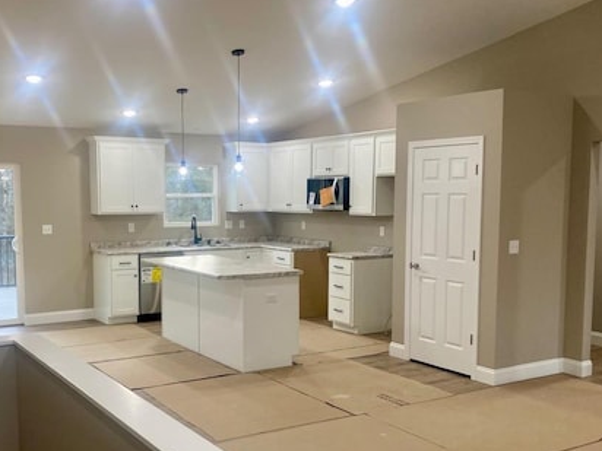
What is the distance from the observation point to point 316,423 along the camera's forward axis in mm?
4445

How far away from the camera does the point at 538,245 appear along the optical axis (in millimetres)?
5880

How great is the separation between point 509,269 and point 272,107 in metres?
3.90

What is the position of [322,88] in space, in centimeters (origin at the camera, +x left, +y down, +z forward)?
(-23, -158, 779)

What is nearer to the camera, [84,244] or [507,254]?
[507,254]

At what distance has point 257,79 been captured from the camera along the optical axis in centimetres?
717

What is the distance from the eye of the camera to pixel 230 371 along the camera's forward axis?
5676 millimetres

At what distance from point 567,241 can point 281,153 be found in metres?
4.35

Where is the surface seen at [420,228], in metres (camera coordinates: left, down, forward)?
(-1.11, 0.03, 6.27)

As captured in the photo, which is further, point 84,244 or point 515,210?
point 84,244

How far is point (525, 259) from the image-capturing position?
5.80 m

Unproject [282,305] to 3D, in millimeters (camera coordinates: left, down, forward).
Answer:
(166, 721, 5865)

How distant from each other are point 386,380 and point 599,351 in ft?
8.90

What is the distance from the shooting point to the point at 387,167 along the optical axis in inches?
304

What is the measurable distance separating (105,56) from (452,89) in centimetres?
355

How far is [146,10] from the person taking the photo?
5.12 m

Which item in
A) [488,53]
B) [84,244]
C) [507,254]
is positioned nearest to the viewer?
[507,254]

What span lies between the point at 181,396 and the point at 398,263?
2618 millimetres

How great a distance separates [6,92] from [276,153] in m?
3.87

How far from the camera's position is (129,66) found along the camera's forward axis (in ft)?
20.7

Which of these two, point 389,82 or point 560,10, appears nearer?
point 560,10

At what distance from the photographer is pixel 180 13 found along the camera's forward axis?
523 centimetres

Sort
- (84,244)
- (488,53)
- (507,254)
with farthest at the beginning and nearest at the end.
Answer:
(84,244) > (488,53) > (507,254)
